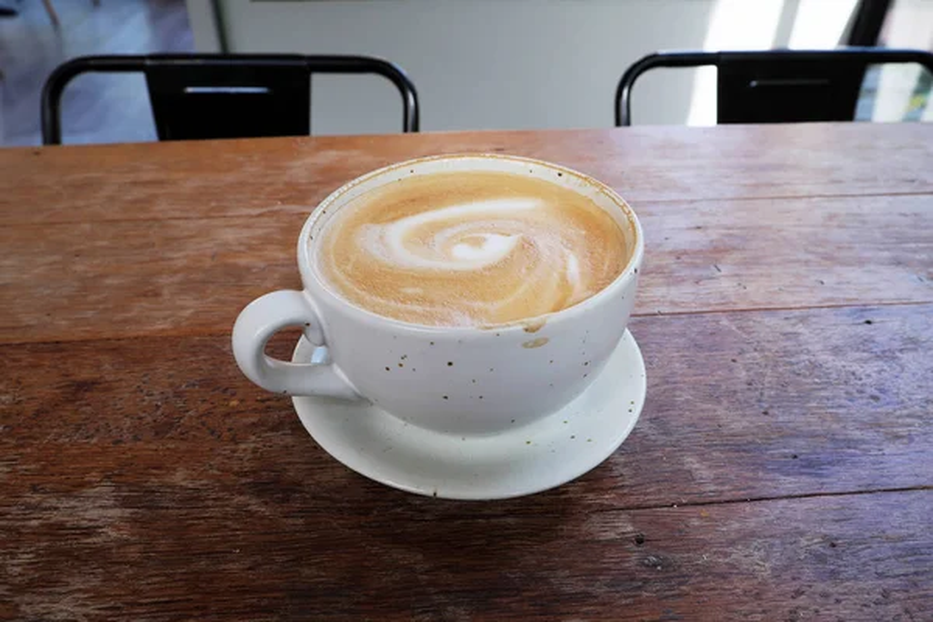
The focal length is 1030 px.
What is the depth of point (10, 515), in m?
0.37
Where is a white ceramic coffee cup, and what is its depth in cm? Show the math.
Location: (442, 355)
Edge pixels: (234, 349), (628, 311)
Apparent span = sqrt((628 - 234)^2 + (349 - 311)^2) = 396 px
Actual span ≈ 14.0 cm
Distance from the camera = focal length * actual span / apparent span = 1030 * 14.0 / 396 = 36.4 cm
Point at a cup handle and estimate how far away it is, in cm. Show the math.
Location: (277, 369)
Edge pixels: (248, 305), (344, 398)
Apparent span = sqrt((344 - 248)^2 + (398 - 305)^2) = 134 px
Actual span ≈ 4.9 cm
Distance from the camera = focal length * actual span / apparent span = 1030 * 4.9 / 134 = 37.7 cm
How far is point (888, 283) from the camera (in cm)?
50.0
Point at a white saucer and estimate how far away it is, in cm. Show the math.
Location: (492, 453)
Edge pixels: (327, 450), (635, 422)
Apparent span = sqrt((635 - 327)^2 + (450 - 422)^2) = 309 px
Actual span ≈ 11.5 cm
Distance from the camera = focal length * actual span / apparent span = 1030 * 11.5 / 309 = 38.3 cm
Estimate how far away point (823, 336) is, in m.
0.46
